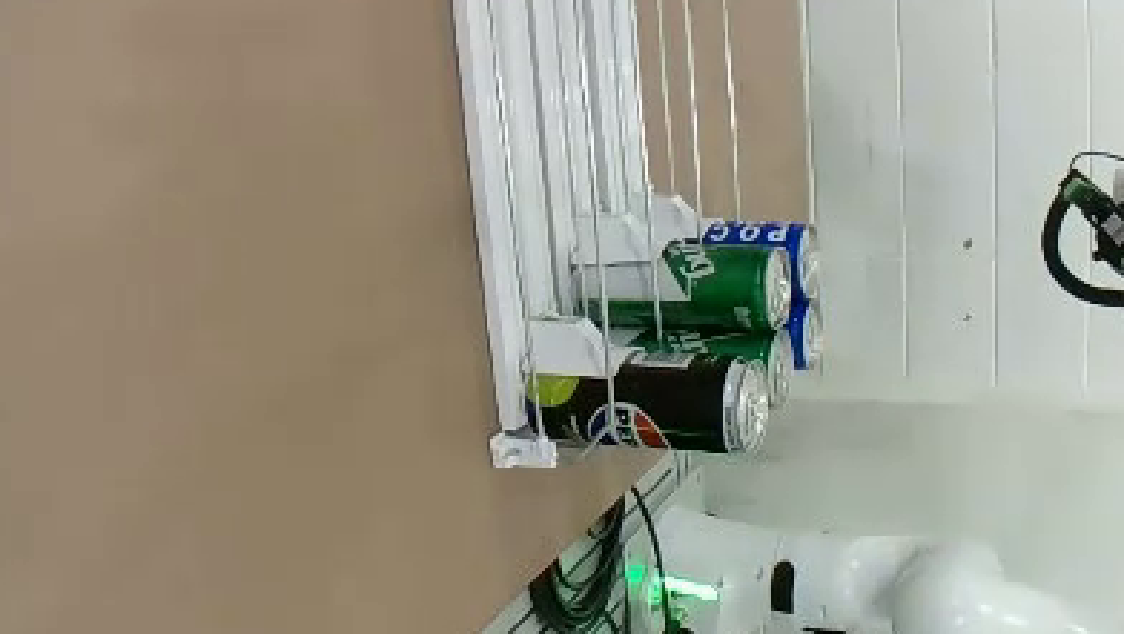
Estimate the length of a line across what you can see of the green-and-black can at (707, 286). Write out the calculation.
Physical size ≈ 13.2 cm
Opposite edges: (580, 283), (789, 288)
Size in the image = √((789 - 580)² + (288 - 283)²) = 209 px
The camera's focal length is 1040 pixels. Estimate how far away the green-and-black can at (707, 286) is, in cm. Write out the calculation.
Depth = focal length · physical size / size in the image = 1040 · 13.2 / 209 = 65.7 cm
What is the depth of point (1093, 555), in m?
2.019
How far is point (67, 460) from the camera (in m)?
0.327
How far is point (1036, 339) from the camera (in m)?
2.017
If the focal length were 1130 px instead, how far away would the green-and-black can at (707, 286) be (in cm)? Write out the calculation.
Depth = focal length · physical size / size in the image = 1130 · 13.2 / 209 = 71.4 cm
